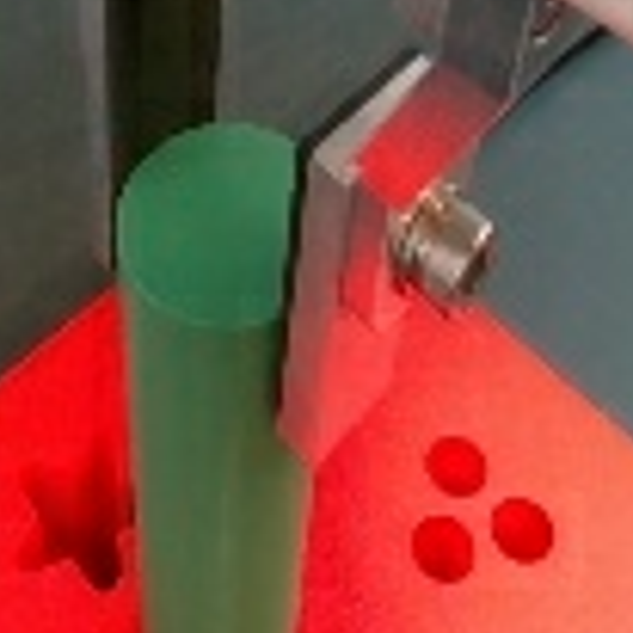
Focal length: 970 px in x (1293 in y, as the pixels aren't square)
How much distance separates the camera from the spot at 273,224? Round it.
5 inches

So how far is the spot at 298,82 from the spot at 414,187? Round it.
10 inches

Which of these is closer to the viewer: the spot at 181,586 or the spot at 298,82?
the spot at 181,586

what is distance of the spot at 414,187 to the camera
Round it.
4 inches

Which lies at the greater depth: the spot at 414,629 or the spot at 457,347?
the spot at 457,347

